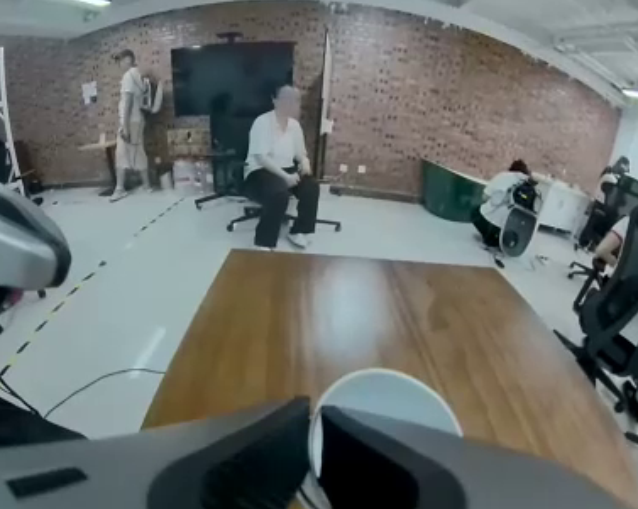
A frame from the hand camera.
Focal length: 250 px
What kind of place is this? It's an indoor room with a brick wall and a white floor, like an office or lab.
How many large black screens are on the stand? Just one.
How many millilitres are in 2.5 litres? There are 2,500 millilitres in 2.5 litres.
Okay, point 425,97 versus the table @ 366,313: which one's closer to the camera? table @ 366,313
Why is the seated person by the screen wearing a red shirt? The shirt is white, not red.
